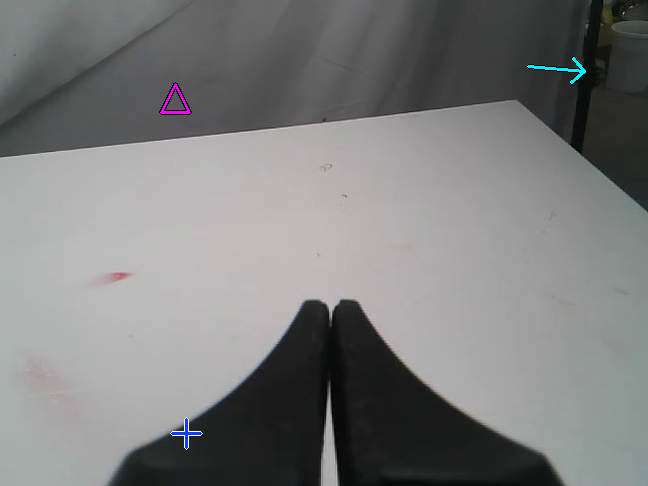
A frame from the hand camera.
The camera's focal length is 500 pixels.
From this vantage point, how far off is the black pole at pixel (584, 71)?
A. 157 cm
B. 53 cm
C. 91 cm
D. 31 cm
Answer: C
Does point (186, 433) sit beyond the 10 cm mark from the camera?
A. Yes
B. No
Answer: B
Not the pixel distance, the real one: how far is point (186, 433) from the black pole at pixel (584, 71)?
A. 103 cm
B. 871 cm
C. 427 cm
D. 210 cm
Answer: A
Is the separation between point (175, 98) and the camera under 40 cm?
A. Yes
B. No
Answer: B
